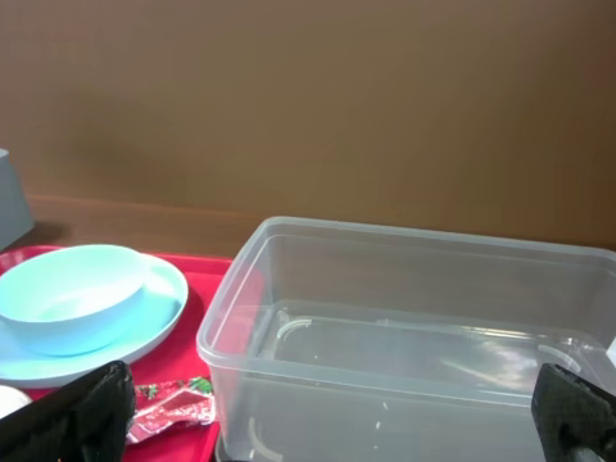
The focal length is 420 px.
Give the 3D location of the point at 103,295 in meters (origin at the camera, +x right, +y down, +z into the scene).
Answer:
(-0.201, 0.064, 0.422)

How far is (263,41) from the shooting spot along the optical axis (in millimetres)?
534

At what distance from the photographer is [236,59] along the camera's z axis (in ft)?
1.798

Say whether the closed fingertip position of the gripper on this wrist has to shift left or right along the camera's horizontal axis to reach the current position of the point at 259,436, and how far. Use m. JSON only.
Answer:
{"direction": "left", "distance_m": 0.035}

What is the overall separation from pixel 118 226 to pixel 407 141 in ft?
1.347

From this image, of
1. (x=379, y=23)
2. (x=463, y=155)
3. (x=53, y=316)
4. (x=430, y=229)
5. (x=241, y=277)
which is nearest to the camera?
(x=241, y=277)

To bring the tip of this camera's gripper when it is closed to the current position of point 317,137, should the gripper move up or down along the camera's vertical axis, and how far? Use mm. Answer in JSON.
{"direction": "up", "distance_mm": 164}

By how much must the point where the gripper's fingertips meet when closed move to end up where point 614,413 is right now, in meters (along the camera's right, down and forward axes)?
(0.046, -0.004, -0.028)

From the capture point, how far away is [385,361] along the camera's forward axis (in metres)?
0.354

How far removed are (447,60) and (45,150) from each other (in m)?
0.589

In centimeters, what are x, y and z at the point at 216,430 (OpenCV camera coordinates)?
(-5.9, 13.0, 27.5)

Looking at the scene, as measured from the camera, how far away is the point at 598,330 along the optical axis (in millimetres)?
342

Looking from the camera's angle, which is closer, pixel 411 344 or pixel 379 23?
pixel 411 344

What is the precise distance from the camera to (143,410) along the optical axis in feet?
0.932

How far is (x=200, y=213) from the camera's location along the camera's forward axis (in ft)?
2.075

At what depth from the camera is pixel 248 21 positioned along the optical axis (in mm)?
526

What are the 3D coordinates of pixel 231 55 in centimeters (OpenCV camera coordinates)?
(-9.9, -22.9, 54.7)

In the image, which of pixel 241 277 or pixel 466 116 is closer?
pixel 241 277

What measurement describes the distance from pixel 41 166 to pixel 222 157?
28.5cm

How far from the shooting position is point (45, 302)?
1.326ft

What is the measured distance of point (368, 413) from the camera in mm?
224

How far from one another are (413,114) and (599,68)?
0.236 metres

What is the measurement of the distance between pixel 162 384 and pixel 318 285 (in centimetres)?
15.5

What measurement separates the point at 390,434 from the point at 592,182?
515 millimetres

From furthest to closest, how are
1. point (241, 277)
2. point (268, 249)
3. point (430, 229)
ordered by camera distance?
1. point (430, 229)
2. point (268, 249)
3. point (241, 277)

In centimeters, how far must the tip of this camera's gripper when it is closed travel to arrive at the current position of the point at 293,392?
14.1

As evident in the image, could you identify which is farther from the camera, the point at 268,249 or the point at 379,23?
the point at 379,23
